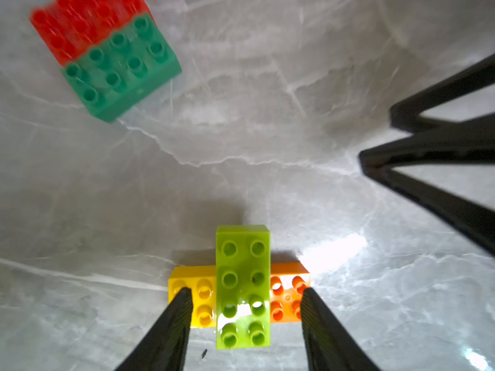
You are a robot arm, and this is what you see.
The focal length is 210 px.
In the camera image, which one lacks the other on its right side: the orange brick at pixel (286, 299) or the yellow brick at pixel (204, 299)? the orange brick
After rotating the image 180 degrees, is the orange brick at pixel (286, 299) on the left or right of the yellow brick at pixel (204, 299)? left
